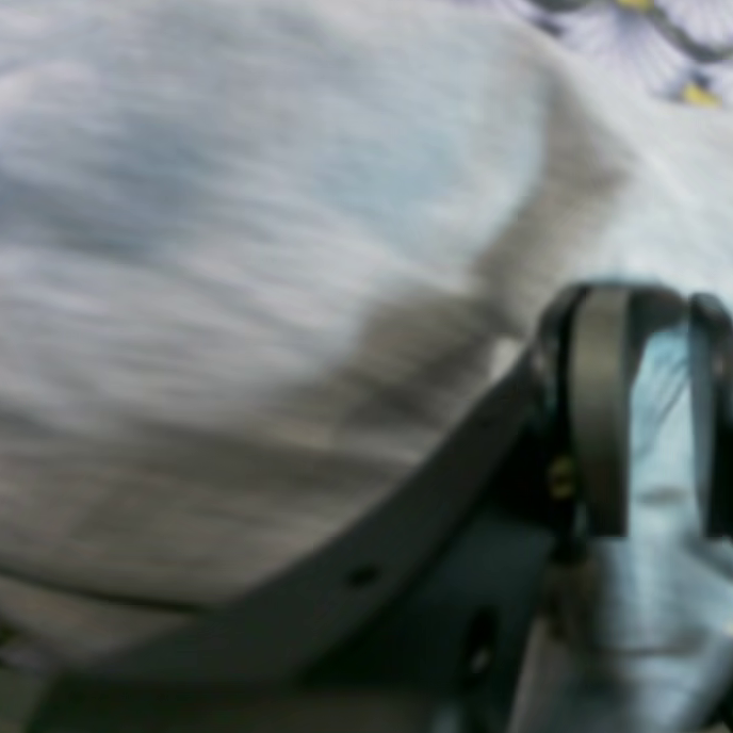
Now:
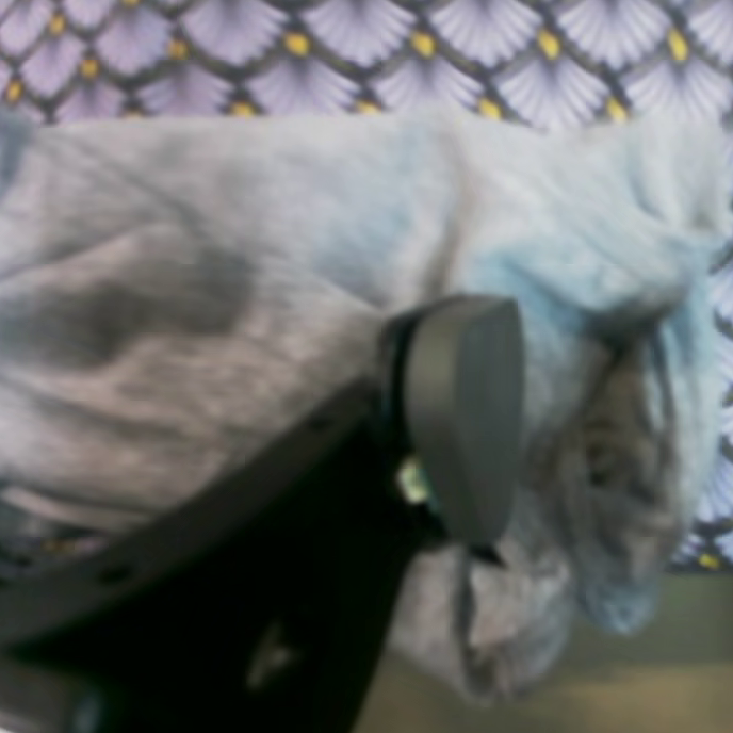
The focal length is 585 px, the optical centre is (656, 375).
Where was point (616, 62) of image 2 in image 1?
[709, 42]
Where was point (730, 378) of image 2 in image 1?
out of view
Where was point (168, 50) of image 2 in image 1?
out of view
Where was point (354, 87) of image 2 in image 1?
out of view
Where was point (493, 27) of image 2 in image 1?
out of view
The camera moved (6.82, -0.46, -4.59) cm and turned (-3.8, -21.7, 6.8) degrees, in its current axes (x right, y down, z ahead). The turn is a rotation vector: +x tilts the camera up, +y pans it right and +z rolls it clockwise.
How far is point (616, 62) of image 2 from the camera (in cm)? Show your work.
In image 1: (709, 42)
Lens distortion: small
Corrected for the turn = (709, 42) rotated by (3.8, 21.7, -6.8) degrees = (909, -69)
Shift in x = 909 − 616 = 293 px
Pixels from centre = 909 − 656 = 253 px
Depth = (focal length × move right − pixels from centre × move ahead) ÷ shift = (585 × 6.82 − 253 × (-4.59)) ÷ 293 = (3989.7 − (-1161.27)) ÷ 293 = 5150.97 ÷ 293 = 17.6 cm
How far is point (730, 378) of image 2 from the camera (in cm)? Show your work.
In image 1: out of view, so can't triangulate
Estimated depth ≈ 18.5 cm
